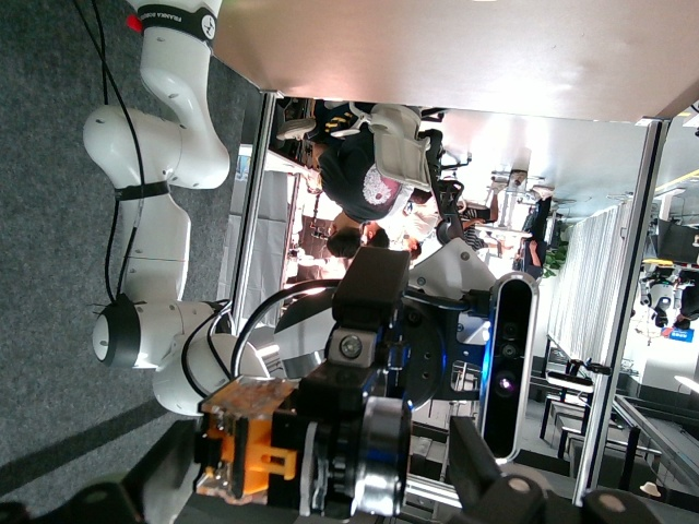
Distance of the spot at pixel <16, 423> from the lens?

83.1 centimeters

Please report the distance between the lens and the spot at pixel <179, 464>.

13.2 centimeters

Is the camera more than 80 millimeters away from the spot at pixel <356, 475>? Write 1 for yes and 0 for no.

1

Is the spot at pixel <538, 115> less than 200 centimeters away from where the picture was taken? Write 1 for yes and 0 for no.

1

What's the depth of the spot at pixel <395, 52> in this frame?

99.9 centimeters

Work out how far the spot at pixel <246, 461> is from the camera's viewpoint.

14.0 centimeters

